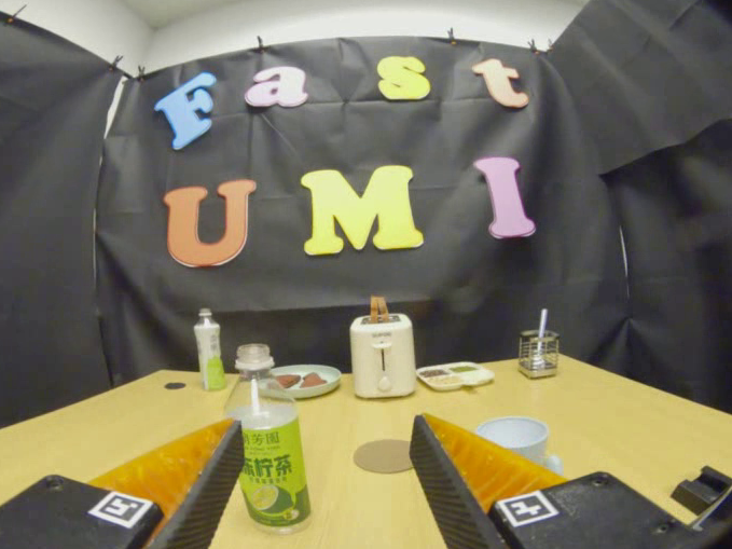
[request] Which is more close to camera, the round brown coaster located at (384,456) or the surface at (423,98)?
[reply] round brown coaster located at (384,456)
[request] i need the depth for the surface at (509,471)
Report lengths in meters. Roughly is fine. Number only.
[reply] 0.09
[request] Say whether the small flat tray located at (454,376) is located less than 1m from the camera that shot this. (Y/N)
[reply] Y.
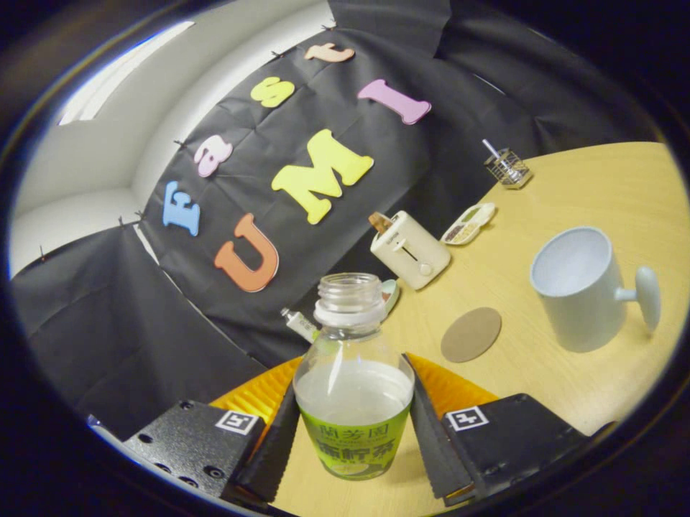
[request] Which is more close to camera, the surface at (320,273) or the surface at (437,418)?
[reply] surface at (437,418)
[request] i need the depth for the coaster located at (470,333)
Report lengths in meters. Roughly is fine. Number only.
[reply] 0.28
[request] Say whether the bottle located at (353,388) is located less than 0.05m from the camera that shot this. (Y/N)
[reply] N.
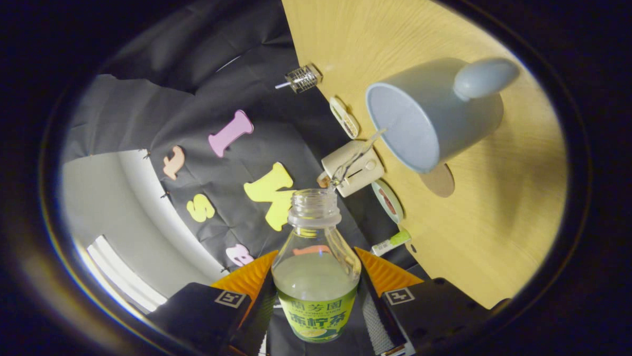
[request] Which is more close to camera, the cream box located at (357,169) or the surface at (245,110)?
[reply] cream box located at (357,169)
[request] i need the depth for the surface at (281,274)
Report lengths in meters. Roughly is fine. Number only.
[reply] 0.09
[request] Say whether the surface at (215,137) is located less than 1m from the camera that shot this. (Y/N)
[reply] Y.
